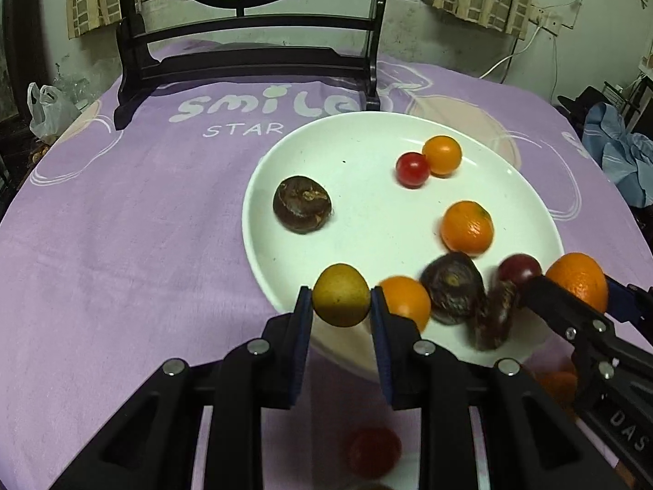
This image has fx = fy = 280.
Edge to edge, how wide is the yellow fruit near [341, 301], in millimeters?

around 24 millimeters

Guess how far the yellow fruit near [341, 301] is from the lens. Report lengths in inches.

around 4.3 inches

